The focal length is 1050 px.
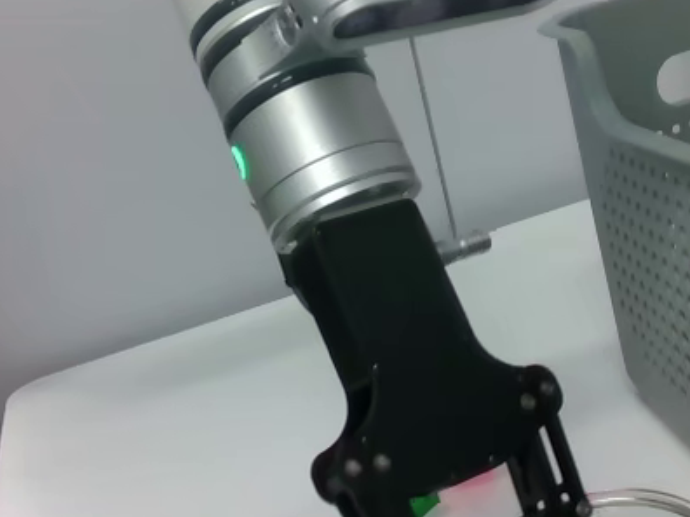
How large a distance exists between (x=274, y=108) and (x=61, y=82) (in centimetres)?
44.1

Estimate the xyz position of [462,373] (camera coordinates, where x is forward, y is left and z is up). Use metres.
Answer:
(0.351, -0.039, -0.038)

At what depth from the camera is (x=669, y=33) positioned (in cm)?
54.8

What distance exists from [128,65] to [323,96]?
1.446ft

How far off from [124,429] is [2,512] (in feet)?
0.306

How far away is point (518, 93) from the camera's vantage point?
85.9 cm

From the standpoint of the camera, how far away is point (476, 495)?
0.511 metres

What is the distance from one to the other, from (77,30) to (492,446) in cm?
52.3

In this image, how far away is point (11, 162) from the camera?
2.528ft

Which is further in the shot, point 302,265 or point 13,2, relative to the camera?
point 13,2

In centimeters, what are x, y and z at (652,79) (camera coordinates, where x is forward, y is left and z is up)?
(55.2, -16.0, 9.4)

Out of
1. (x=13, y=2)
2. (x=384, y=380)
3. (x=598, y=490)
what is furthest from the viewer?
(x=13, y=2)

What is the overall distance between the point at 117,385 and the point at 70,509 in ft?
0.513

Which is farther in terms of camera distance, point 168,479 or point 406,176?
point 168,479

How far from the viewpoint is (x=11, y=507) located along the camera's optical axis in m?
0.615

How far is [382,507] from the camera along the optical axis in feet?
1.105

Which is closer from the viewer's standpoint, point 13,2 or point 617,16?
point 617,16

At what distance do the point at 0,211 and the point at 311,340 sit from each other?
251 millimetres

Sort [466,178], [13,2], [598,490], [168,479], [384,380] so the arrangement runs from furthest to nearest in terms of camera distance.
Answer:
1. [466,178]
2. [13,2]
3. [168,479]
4. [598,490]
5. [384,380]

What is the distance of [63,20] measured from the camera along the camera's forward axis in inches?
29.59

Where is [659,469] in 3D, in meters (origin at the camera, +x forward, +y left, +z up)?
(0.494, -0.146, -0.098)

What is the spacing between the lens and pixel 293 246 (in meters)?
0.366

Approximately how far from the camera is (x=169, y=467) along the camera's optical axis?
0.615 m
